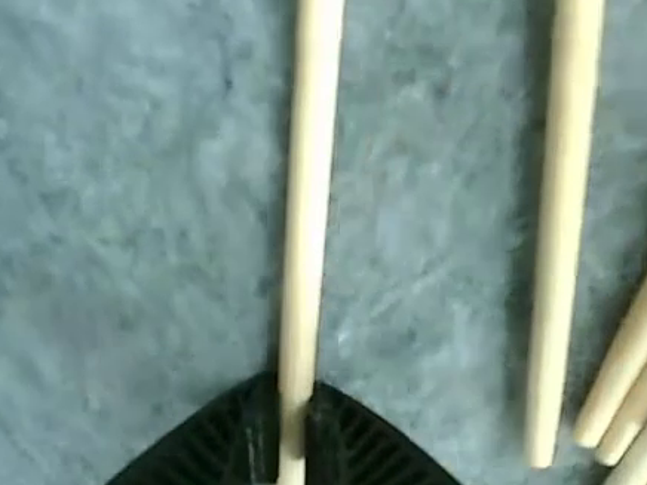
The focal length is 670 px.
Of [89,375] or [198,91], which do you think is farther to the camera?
[89,375]

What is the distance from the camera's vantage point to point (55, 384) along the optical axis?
0.388 ft

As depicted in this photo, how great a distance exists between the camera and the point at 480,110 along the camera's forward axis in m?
0.093

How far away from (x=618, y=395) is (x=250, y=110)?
72 mm

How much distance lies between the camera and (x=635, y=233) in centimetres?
9.8

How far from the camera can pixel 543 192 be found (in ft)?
0.316

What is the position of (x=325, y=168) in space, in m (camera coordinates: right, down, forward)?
(0.000, -0.011, 0.096)

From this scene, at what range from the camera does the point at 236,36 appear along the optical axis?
0.091 m

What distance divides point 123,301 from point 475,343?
58mm

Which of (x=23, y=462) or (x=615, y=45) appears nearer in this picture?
(x=615, y=45)

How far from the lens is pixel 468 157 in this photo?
0.096 metres

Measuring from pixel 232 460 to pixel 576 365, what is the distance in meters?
0.058

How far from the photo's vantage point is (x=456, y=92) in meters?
0.092

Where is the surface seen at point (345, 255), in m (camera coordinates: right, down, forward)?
(0.003, 0.002, 0.103)

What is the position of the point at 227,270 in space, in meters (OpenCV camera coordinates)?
(-0.015, 0.004, 0.106)

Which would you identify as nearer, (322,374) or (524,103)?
(524,103)

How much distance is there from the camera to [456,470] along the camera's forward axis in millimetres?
120

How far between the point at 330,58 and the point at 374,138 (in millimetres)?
13

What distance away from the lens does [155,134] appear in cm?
9.7

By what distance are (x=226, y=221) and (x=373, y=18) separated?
0.036 m
